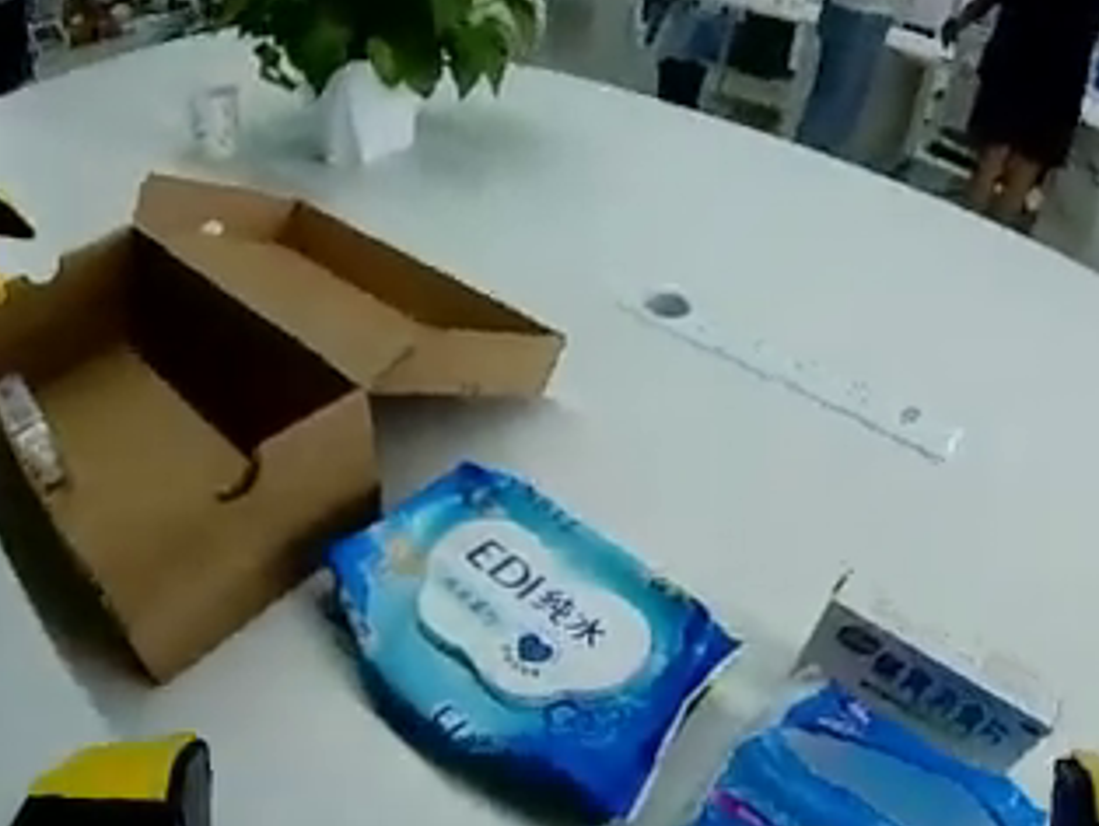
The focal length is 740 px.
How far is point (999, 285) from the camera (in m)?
0.772
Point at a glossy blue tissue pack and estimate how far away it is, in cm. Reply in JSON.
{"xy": [519, 645], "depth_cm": 29.6}
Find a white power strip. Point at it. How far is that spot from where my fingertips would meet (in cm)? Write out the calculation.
Where the fingertips would meet: at (690, 715), depth ~ 12.8 cm
White power strip: at (817, 383), depth ~ 54.7 cm
Ahead = object depth - fingertip depth = 54.7 - 12.8 = 41.9 cm
Right of the fingertips ~ 13.1 cm
Down from the fingertips ~ -7.8 cm
Total distance = sqrt(ahead**2 + right**2 + down**2) = sqrt(41.9**2 + 13.1**2 + (-7.8)**2) = 44.6 cm
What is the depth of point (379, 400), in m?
0.463
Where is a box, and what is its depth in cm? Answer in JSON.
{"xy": [201, 358], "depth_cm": 42.5}
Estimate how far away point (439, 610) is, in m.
0.306
